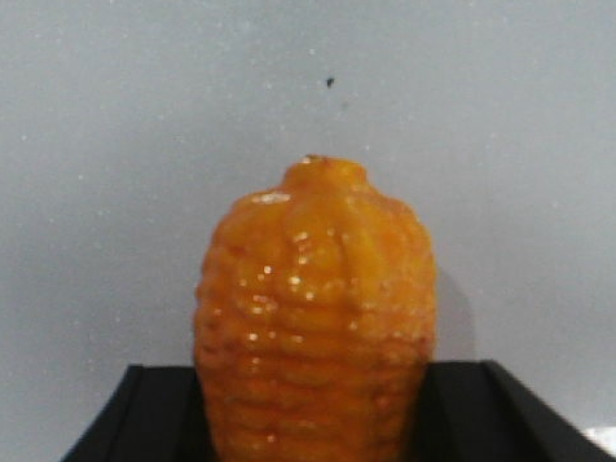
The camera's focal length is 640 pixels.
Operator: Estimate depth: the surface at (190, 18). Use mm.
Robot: 137
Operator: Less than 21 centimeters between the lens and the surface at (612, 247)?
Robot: Yes.
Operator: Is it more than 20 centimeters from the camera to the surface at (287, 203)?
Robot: No.
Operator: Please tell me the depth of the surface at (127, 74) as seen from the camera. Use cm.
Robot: 14.0
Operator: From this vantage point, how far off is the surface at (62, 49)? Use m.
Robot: 0.141
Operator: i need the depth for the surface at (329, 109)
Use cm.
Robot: 13.5
